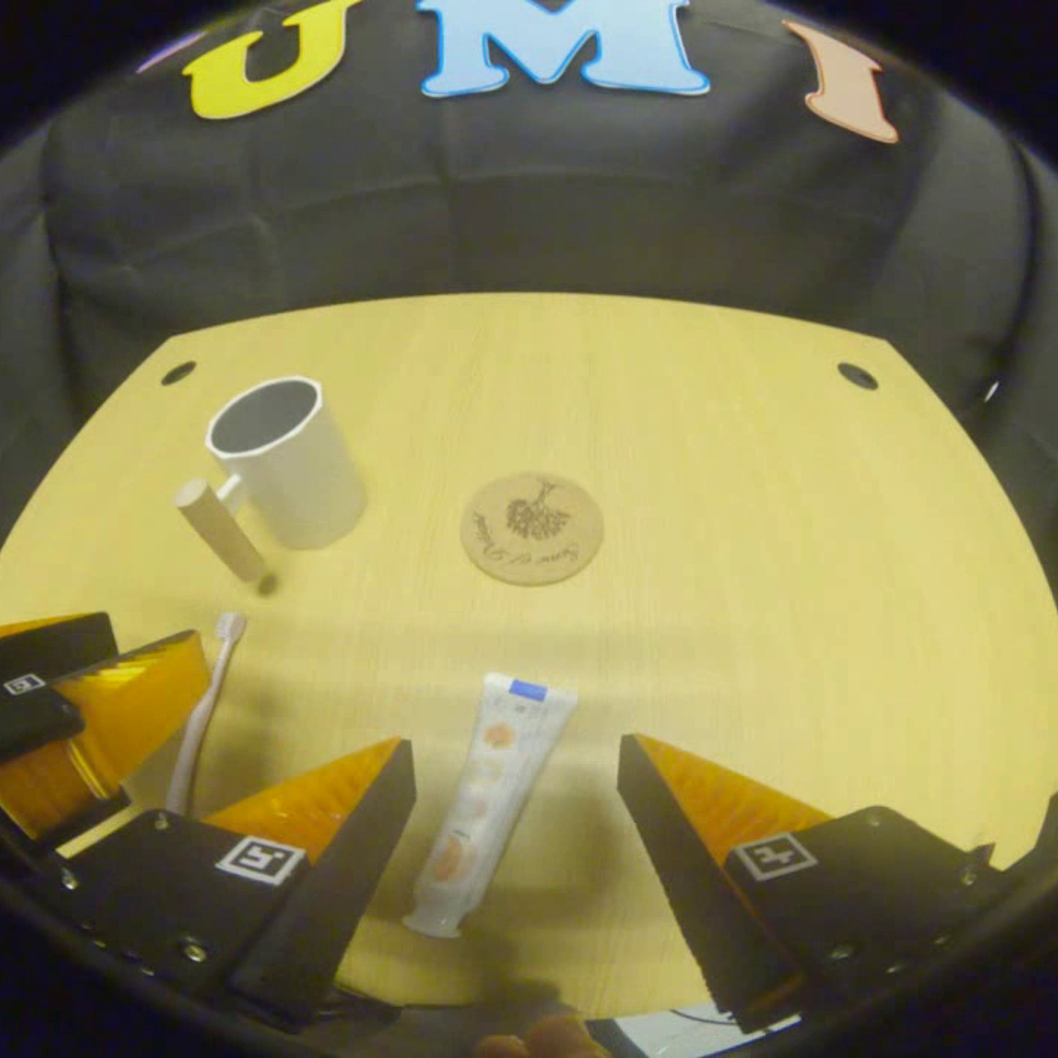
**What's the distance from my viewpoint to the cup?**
Approximately 10.7 in

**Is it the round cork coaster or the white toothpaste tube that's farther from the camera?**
The round cork coaster

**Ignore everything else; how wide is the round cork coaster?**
Approximately 3.7 in

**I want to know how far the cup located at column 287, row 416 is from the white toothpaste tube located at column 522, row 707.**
Approximately 9.7 in

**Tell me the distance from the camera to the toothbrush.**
Approximately 10.1 in

